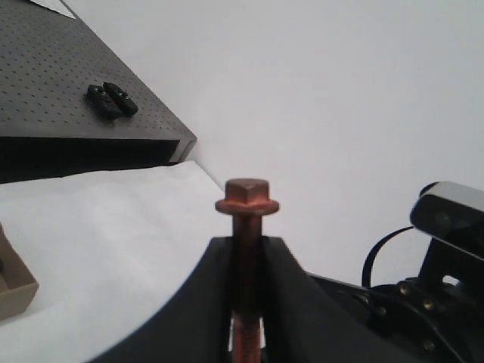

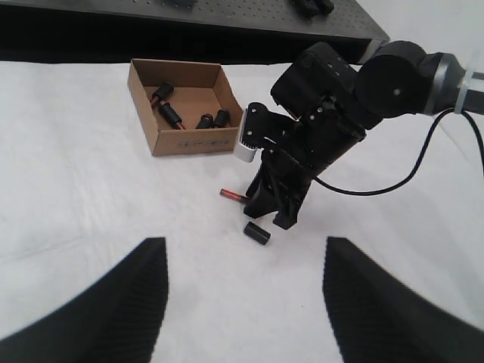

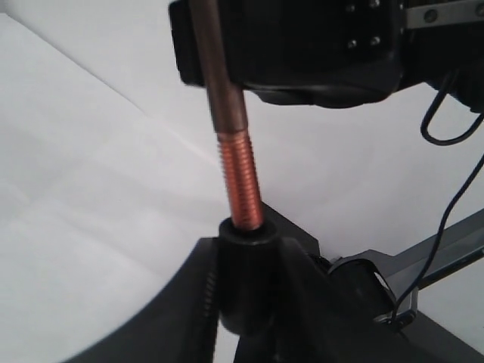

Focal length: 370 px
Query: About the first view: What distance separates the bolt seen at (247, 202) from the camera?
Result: 10.8cm
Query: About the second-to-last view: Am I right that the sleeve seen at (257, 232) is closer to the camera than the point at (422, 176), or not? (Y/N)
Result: Y
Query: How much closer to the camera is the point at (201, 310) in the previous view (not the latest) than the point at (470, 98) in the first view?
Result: 21.7cm
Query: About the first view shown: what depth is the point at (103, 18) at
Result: 111.4cm
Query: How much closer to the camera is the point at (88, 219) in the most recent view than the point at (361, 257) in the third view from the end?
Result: 27.3cm
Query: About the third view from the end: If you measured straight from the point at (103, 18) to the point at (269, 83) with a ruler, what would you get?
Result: 60.2cm
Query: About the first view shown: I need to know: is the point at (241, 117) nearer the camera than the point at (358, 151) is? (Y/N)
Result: N
